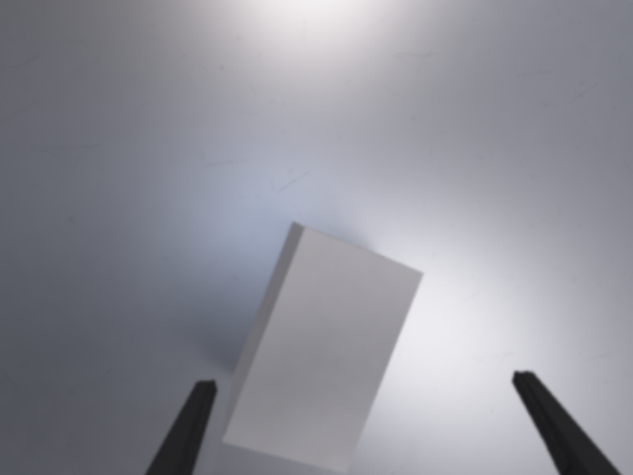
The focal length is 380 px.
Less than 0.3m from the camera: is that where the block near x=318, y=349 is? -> yes
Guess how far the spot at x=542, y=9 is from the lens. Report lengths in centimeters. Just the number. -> 19.7
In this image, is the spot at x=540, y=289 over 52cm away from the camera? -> no
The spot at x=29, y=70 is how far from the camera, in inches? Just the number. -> 6.6
